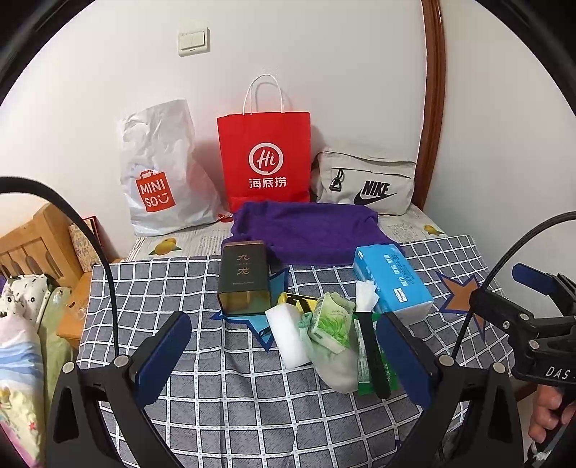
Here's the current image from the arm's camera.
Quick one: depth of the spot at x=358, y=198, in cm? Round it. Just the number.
58
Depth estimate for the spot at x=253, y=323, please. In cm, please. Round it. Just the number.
33
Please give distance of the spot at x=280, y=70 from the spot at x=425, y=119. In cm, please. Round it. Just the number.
56
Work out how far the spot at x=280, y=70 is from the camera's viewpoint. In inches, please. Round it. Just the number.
19
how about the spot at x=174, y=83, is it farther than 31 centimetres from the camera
yes
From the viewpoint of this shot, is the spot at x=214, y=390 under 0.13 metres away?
no
